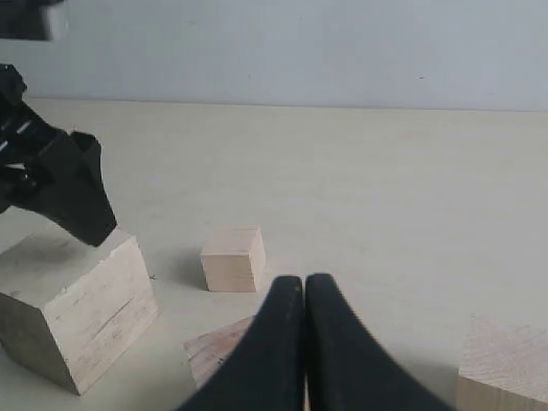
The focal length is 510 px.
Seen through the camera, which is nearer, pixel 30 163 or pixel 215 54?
pixel 30 163

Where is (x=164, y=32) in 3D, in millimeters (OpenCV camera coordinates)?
(-162, -256, 759)

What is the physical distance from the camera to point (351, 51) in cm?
67.3

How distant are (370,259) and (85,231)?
22.8 centimetres

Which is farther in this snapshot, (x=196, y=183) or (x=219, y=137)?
(x=219, y=137)

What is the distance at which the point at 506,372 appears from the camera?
0.842ft

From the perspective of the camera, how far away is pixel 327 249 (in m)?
0.453

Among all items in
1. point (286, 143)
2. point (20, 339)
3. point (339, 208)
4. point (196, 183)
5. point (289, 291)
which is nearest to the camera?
point (289, 291)

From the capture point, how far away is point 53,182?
0.289 m

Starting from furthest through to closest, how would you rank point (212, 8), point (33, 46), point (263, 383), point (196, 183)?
point (33, 46) > point (212, 8) > point (196, 183) > point (263, 383)

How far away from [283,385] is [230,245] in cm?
33.7

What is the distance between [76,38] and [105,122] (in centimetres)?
15.8

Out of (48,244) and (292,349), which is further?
(48,244)

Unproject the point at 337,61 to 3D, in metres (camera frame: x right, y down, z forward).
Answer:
(0.086, -0.196, 0.687)

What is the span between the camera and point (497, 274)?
1.317 feet

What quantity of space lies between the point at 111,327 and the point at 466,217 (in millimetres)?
313

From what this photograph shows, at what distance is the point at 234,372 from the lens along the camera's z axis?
0.080 m

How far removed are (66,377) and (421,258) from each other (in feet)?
0.911

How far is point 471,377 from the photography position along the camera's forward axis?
0.257 m

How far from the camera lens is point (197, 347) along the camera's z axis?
0.294 meters

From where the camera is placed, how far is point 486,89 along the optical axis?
2.093 ft

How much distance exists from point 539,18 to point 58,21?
1.734 feet

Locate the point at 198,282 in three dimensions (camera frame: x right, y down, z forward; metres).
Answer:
(-0.063, 0.064, 0.439)
